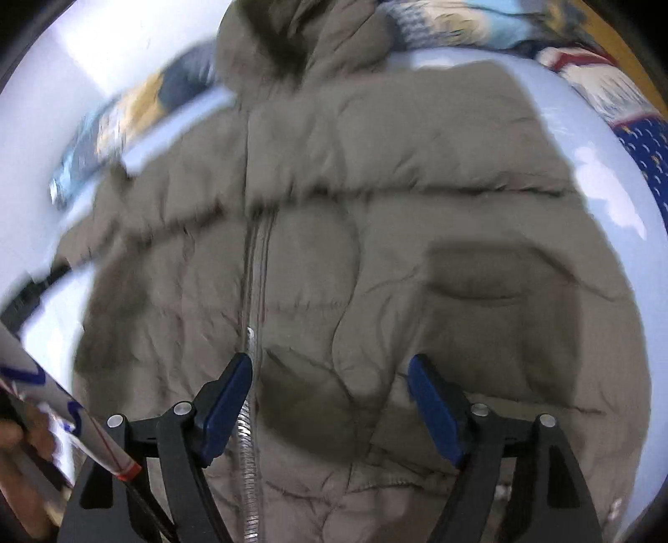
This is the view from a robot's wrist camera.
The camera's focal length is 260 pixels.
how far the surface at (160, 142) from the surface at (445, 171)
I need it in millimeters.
558 millimeters
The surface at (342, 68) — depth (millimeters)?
234 millimeters
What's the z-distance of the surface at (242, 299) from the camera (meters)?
0.156 meters
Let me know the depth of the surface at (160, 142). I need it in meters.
0.393 meters
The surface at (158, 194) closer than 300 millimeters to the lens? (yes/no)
Yes
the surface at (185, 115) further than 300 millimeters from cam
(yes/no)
Yes
